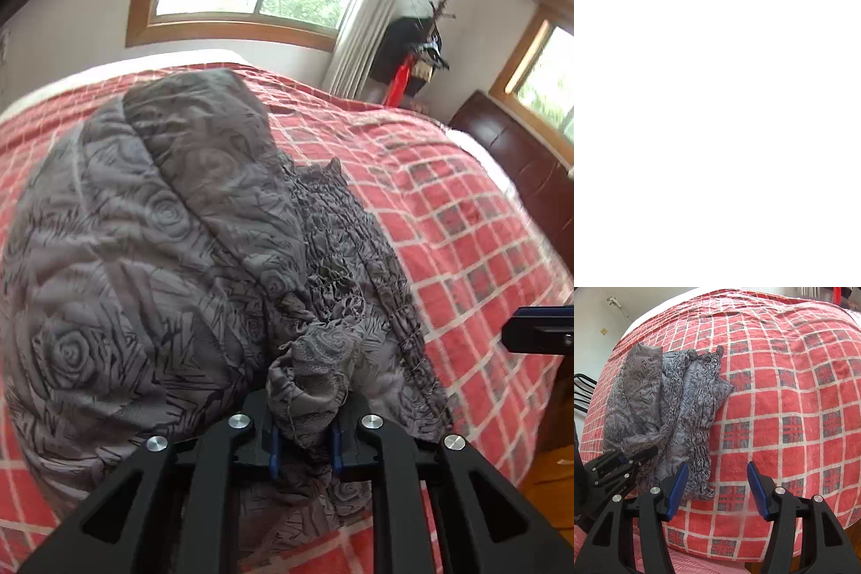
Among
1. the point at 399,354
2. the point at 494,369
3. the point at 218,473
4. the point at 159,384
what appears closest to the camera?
the point at 218,473

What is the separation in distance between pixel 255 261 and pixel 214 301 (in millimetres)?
24

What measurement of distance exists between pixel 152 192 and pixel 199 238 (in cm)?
3.2

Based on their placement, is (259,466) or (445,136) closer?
(259,466)

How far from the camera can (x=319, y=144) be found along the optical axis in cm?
35.4

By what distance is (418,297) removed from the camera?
9.25 inches

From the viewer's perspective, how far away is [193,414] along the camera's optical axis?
3.20 inches

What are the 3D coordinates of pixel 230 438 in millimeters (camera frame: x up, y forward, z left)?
(-41, 65, 16)

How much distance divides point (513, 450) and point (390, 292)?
0.227 metres

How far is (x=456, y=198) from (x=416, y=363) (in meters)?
0.335

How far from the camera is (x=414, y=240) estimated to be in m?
0.280

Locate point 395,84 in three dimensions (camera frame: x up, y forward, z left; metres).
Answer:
(1.587, 1.537, -0.803)

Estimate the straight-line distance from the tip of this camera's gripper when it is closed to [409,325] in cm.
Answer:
7.9

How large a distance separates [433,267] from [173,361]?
272mm

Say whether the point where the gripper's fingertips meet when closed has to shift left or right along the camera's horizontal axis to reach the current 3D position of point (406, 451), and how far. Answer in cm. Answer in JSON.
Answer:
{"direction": "right", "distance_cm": 2.4}

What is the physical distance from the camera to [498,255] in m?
0.310

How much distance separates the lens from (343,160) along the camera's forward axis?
0.343 meters

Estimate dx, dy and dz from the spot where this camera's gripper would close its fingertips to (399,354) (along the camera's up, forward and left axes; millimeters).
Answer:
(1, 20, -59)

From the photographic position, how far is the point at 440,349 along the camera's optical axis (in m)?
0.209

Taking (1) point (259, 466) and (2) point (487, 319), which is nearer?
(1) point (259, 466)

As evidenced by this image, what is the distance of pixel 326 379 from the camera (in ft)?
0.271

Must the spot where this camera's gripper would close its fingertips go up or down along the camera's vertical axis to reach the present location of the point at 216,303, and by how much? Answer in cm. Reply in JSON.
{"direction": "up", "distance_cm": 3.5}

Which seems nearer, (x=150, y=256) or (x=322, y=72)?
(x=150, y=256)

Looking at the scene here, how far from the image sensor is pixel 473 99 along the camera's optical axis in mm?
1493

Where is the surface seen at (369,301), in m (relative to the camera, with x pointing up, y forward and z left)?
(-0.009, 0.156, -0.049)

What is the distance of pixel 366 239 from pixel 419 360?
8.9cm

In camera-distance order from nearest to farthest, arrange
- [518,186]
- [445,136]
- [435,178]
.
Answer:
[435,178]
[445,136]
[518,186]
